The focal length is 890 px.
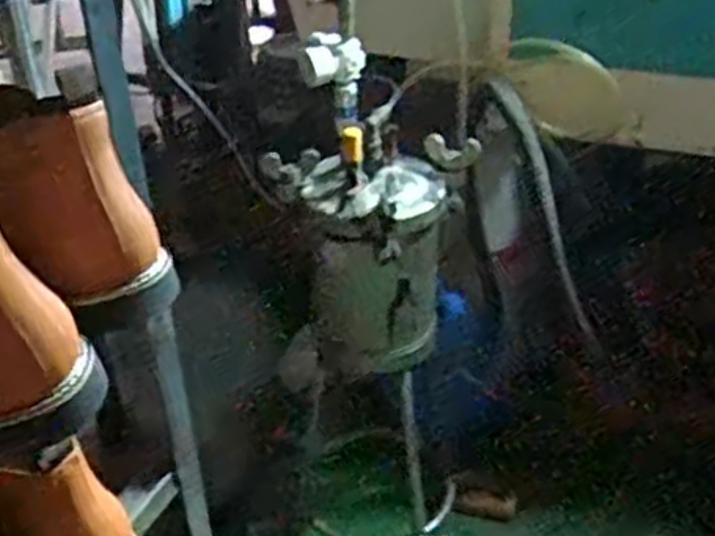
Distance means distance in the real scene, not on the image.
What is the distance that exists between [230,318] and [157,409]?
60.0cm

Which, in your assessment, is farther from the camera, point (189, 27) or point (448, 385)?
point (189, 27)

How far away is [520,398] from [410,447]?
201mm

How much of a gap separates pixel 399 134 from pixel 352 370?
0.365 m

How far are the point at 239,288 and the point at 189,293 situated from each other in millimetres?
78

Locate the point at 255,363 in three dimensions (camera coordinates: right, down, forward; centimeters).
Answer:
(-15.8, 14.8, 136.9)

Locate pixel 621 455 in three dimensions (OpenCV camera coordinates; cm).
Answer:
(37.3, 26.5, 126.7)

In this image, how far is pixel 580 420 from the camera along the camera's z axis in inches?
52.66

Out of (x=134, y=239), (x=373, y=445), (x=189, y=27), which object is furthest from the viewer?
(x=189, y=27)

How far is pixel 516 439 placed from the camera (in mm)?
1397

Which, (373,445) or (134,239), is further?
(373,445)

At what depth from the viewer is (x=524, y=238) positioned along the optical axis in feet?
5.027

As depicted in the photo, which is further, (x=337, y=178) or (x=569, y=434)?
(x=569, y=434)

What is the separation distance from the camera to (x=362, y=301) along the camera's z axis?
1.229 m

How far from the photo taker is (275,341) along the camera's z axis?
4.412ft

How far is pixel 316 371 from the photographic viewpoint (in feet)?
4.387

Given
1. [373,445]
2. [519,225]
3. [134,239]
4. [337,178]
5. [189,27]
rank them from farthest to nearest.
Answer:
1. [189,27]
2. [519,225]
3. [373,445]
4. [337,178]
5. [134,239]

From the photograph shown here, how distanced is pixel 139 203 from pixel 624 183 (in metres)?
0.912

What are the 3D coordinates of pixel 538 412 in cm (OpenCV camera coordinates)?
(27.5, 22.1, 136.3)

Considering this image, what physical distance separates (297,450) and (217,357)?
0.632 feet

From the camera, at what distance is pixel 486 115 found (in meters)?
1.260

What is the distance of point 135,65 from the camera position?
1817mm

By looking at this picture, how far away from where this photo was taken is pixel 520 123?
1.163m
